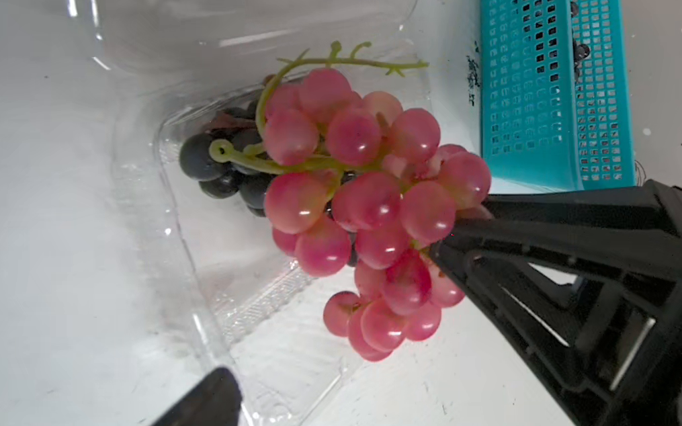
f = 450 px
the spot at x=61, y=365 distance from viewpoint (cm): 20.1
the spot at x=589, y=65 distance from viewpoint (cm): 54.1
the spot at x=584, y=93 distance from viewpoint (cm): 54.5
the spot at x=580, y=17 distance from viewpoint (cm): 55.0
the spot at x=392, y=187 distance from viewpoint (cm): 14.8
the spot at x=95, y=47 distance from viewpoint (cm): 20.2
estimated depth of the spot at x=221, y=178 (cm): 20.1
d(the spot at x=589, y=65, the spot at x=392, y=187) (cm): 53.6
